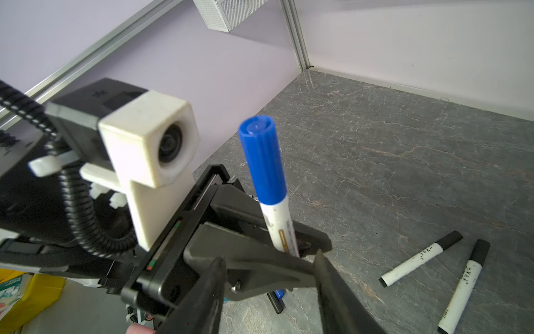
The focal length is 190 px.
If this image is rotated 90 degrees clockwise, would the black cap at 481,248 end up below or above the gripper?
below
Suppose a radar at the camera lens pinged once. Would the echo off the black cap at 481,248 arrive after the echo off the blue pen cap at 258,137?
yes
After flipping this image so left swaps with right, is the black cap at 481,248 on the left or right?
left
